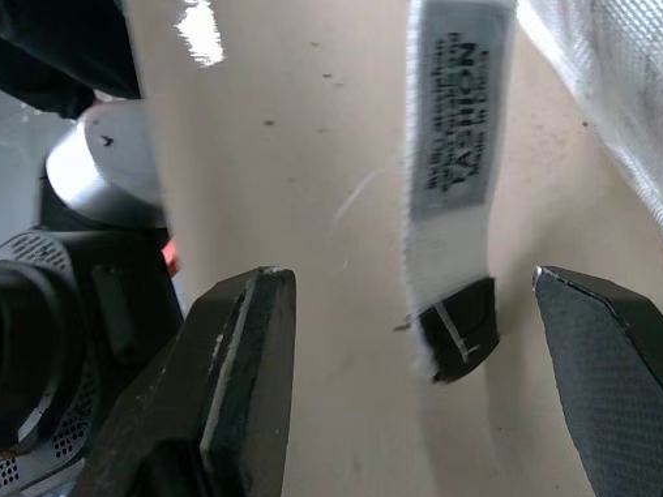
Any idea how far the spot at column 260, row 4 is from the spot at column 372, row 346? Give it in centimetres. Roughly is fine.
Best guess: 11 cm.
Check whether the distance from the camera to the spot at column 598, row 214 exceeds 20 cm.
No
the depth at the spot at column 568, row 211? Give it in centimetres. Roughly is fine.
That's 11 cm.
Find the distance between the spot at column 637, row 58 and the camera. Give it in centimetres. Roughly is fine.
Roughly 8 cm from the viewpoint.
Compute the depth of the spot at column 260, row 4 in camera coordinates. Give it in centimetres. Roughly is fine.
Close to 16 cm.
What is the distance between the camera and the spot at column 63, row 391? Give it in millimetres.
It's about 217 mm away.
